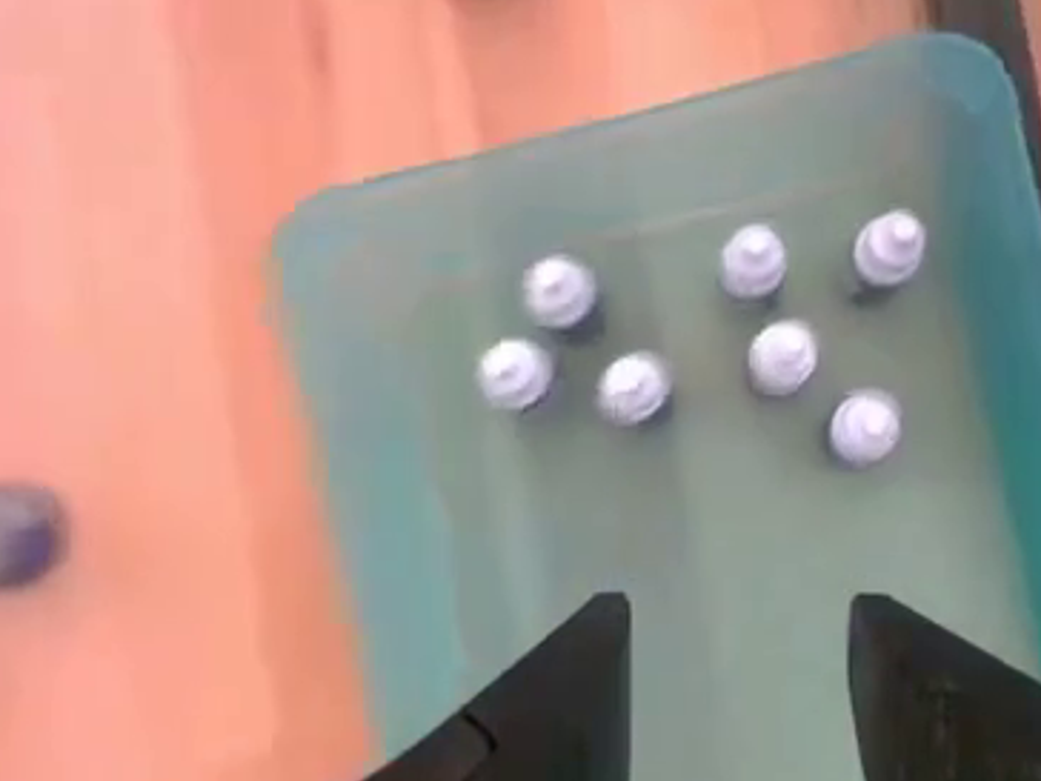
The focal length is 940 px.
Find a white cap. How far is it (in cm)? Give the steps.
Position in the image: (782, 356)
Opposite edges: (782, 321), (782, 396)
Size in the image = 396 - 321 = 75 px
Physical size: about 2.0 cm
Distance from the camera = focal length * physical size / size in the image = 940 * 2.0 / 75 = 25.1 cm
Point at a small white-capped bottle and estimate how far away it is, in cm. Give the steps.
Position in the image: (513, 373)
Opposite edges: (476, 374), (553, 374)
Size in the image = 553 - 476 = 77 px
Physical size: about 2.1 cm
Distance from the camera = focal length * physical size / size in the image = 940 * 2.1 / 77 = 25.6 cm
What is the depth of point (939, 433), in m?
0.279
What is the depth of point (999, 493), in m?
0.276
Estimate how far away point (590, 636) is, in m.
0.095
